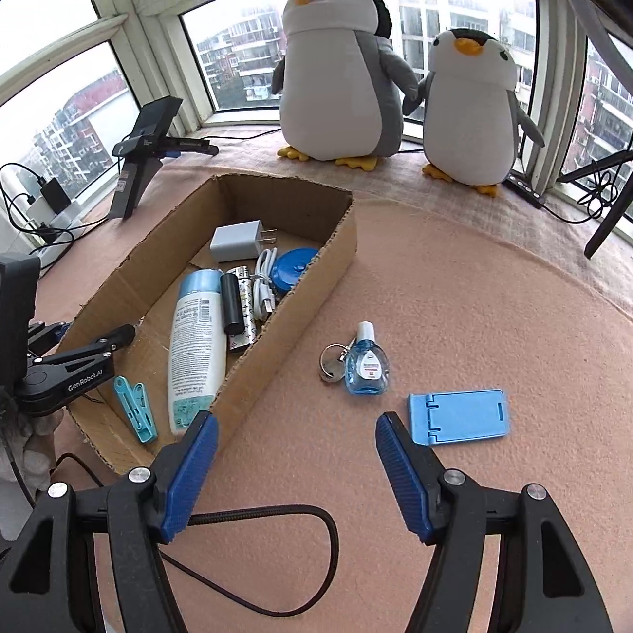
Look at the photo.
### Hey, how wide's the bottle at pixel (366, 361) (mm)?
It measures about 28mm.

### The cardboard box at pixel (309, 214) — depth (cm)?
It's roughly 26.0cm from the lens.

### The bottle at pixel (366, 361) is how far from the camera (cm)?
Looks like 20.1cm.

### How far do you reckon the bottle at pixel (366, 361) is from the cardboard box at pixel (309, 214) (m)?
It comes to 0.145m.

